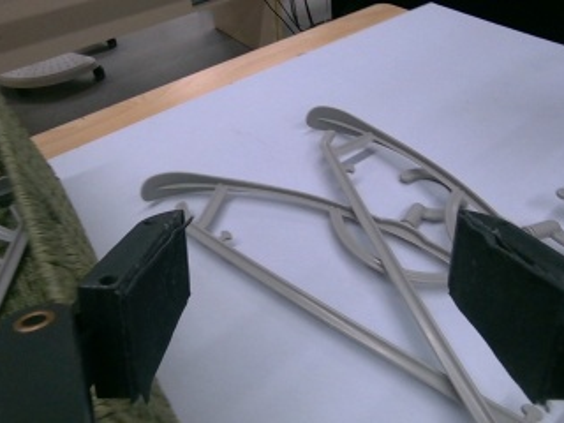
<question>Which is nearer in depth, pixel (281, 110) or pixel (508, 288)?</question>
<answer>pixel (508, 288)</answer>
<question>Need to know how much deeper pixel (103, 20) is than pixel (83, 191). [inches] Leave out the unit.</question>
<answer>35.4</answer>
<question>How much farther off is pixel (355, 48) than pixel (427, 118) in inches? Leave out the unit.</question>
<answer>4.9</answer>
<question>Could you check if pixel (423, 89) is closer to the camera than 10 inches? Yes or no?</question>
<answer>No</answer>
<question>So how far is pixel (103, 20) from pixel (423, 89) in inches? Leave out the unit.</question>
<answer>47.9</answer>
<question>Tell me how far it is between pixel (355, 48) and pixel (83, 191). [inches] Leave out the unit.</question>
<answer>15.9</answer>
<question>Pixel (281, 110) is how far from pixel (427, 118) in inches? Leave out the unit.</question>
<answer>6.4</answer>
